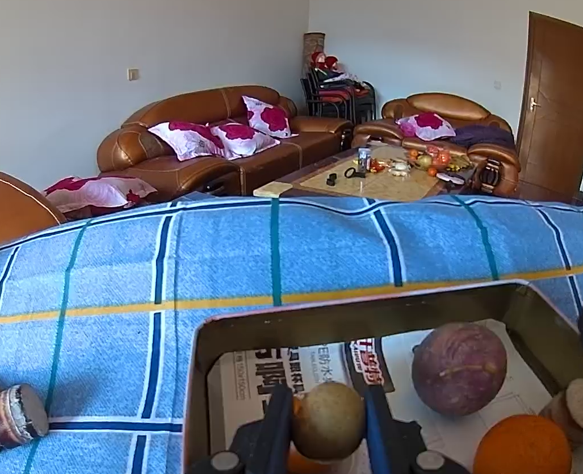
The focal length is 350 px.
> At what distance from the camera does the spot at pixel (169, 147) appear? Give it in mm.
2137 millimeters
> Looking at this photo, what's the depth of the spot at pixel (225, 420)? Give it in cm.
15.9 centimeters
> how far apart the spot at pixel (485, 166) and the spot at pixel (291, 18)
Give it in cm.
282.9 centimeters
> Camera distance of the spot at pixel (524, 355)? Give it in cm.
18.3 centimeters
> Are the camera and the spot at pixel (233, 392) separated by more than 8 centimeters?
yes
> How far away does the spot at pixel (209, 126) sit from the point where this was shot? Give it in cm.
237.2 centimeters
